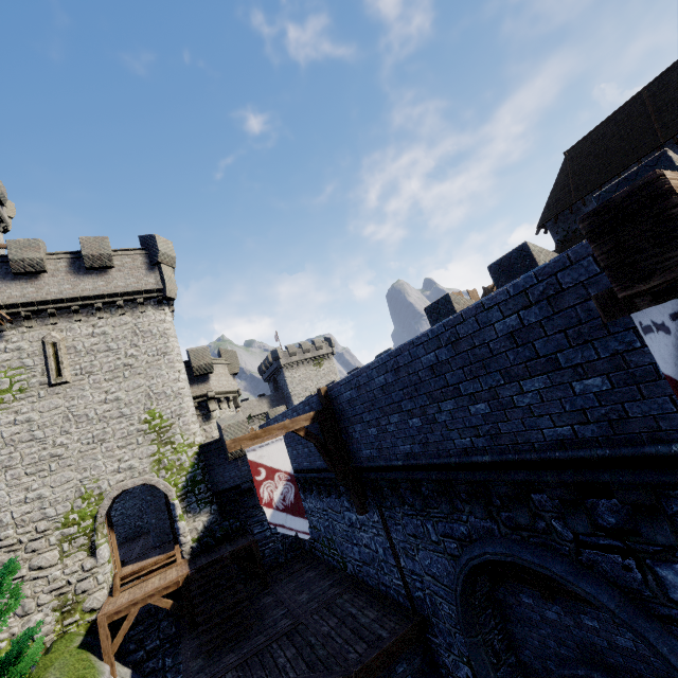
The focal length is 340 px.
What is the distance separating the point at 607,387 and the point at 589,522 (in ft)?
7.79

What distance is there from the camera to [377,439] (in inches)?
355

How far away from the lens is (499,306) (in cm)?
527

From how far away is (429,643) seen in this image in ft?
31.6

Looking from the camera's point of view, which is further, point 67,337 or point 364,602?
point 67,337

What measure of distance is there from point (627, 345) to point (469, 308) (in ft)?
7.22

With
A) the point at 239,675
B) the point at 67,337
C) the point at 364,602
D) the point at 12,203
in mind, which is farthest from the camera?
the point at 12,203

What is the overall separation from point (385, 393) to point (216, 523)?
14477 mm

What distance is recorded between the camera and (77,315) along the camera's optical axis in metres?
18.0

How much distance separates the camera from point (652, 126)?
24.2 metres

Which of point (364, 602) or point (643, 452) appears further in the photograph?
point (364, 602)

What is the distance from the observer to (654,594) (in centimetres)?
465

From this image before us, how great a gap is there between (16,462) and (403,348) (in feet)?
60.3

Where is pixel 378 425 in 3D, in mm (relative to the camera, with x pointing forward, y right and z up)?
(8836, 1035, -2250)

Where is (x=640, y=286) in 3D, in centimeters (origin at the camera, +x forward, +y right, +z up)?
(112, 99, 17)

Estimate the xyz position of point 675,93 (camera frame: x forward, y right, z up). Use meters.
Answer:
(23.42, 23.24, 16.94)

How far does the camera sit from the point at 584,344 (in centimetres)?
436

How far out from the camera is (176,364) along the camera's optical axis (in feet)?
63.5

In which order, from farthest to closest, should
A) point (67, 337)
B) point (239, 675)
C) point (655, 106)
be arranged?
point (655, 106), point (67, 337), point (239, 675)

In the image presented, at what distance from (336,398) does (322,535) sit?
28.0 feet

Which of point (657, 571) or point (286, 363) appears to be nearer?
point (657, 571)

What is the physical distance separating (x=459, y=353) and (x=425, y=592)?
746 centimetres

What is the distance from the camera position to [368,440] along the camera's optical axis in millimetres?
9438
